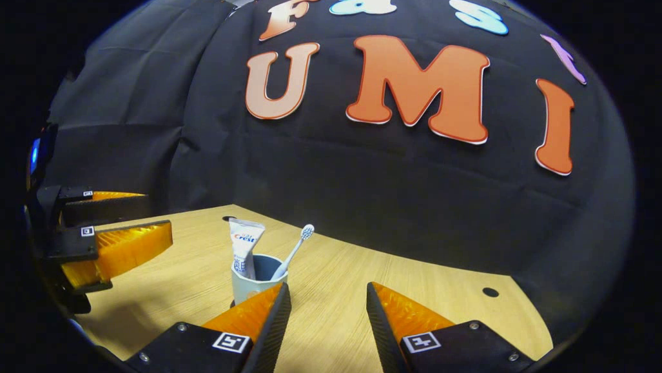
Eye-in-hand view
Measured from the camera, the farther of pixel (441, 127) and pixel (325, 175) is pixel (325, 175).
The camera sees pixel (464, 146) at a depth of 39.0 centimeters.
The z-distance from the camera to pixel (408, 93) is 41.5 centimeters.
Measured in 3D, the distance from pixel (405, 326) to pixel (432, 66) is 54.4 centimeters.
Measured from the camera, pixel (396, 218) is 49.9 centimeters away.
